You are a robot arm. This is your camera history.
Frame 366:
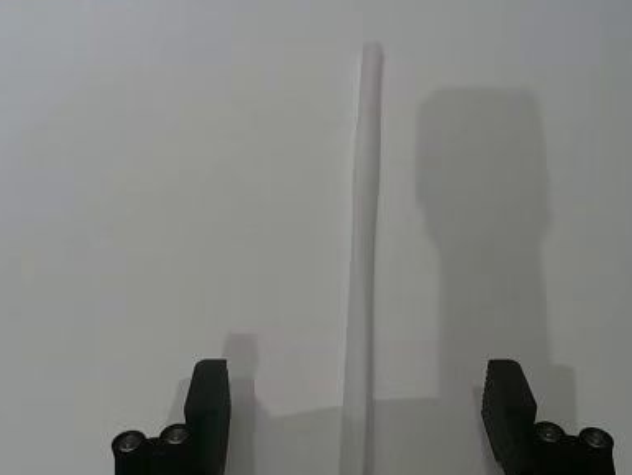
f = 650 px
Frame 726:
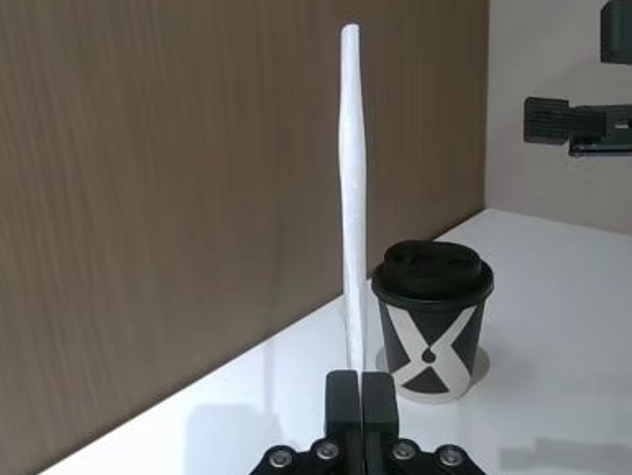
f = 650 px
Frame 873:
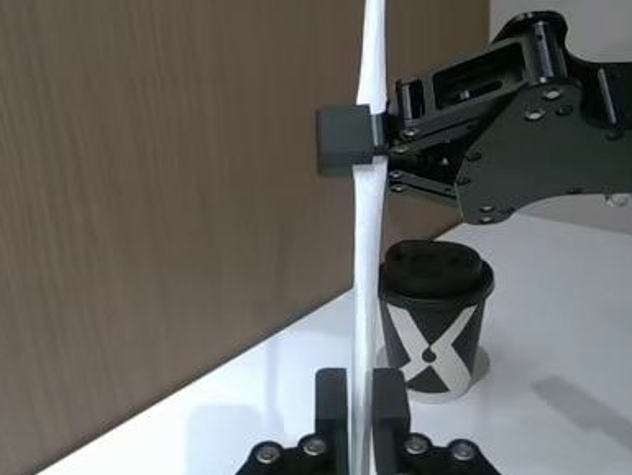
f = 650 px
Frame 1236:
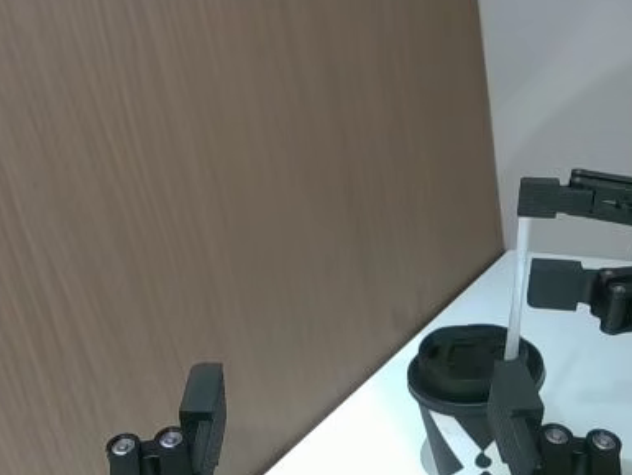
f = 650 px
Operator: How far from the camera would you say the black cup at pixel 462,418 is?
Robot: Looks like 39.7 cm.
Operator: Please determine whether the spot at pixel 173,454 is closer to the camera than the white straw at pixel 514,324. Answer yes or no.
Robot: yes
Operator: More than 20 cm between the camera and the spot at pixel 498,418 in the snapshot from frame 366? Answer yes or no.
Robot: no
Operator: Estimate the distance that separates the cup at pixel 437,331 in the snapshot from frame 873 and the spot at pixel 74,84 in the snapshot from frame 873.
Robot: Roughly 29.2 cm.
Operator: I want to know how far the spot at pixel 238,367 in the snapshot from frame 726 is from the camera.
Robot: Its depth is about 55.8 cm.
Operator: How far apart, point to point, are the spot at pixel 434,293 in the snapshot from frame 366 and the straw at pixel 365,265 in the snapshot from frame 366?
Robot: Somewhere around 2.4 cm.
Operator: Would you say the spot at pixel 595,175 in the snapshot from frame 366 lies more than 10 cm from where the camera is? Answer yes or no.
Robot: yes
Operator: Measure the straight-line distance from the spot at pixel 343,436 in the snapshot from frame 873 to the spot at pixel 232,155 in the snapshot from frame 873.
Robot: Looks like 39.0 cm.
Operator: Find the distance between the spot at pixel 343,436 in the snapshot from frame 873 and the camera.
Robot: Roughly 16.2 cm from the viewpoint.
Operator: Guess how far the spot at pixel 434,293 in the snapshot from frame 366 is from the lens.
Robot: Approximately 20.3 cm.
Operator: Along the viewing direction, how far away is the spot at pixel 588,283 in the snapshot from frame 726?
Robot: 66.5 cm from the camera.
